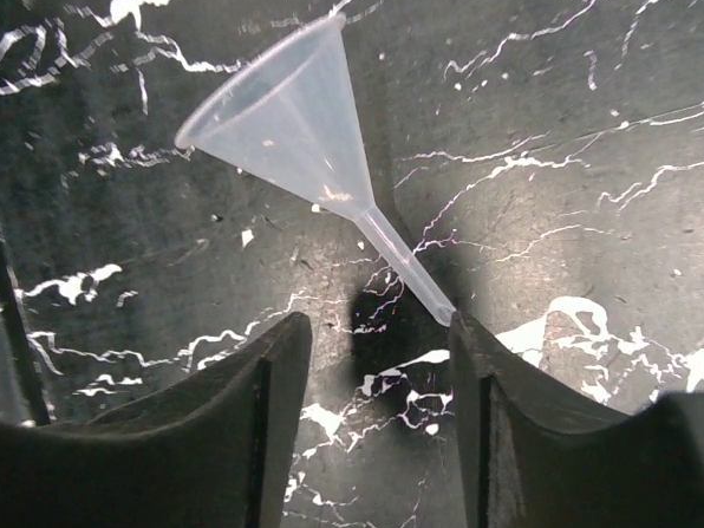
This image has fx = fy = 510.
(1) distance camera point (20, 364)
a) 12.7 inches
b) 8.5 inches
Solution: b
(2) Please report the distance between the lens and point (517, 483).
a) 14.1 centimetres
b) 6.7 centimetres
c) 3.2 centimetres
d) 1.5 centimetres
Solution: b
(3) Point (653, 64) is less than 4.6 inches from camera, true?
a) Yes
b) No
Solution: b
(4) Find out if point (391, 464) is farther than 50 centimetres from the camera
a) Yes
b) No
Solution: b
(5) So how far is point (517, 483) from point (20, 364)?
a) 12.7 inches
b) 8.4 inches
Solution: b
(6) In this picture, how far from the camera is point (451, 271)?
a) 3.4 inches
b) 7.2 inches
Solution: b
